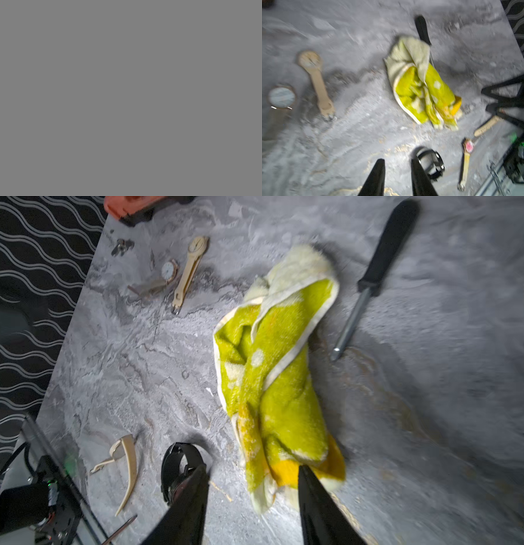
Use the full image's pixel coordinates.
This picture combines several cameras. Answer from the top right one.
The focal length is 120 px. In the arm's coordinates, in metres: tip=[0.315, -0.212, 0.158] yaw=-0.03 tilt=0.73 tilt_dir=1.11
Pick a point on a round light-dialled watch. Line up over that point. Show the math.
Round light-dialled watch: at (281, 96)
Spot straight below the gripper: (373, 140)
Offset right in the picture ≈ -0.146 m
Offset up in the picture ≈ 0.071 m
Picture right, in the arm's axes = (cos(yaw), sin(yaw)) = (cos(-0.03), sin(-0.03)) = (1.000, -0.030)
Picture up, in the arm's axes = (-sin(yaw), cos(yaw)) = (0.030, 1.000)
Move = offset right × picture right + offset up × picture up = -0.146 × (1.000, -0.030) + 0.071 × (0.030, 1.000) = (-0.144, 0.075) m
Target = tip + move = (0.315, -0.212) + (-0.144, 0.075) = (0.171, -0.137) m
Distance to move = √((-0.144)² + 0.075²) = 0.162 m
Already lined up (within 0.02 m)? 0.162 ≥ 0.02, so no
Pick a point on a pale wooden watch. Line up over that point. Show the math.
Pale wooden watch: at (310, 59)
Spot straight below the gripper: (373, 140)
Offset right in the picture ≈ -0.116 m
Offset up in the picture ≈ 0.137 m
Picture right, in the arm's axes = (cos(yaw), sin(yaw)) = (cos(-0.03), sin(-0.03)) = (1.000, -0.030)
Picture up, in the arm's axes = (-sin(yaw), cos(yaw)) = (0.030, 1.000)
Move = offset right × picture right + offset up × picture up = -0.116 × (1.000, -0.030) + 0.137 × (0.030, 1.000) = (-0.112, 0.140) m
Target = tip + move = (0.315, -0.212) + (-0.112, 0.140) = (0.203, -0.072) m
Distance to move = √((-0.112)² + 0.140²) = 0.179 m
Already lined up (within 0.02 m)? 0.179 ≥ 0.02, so no
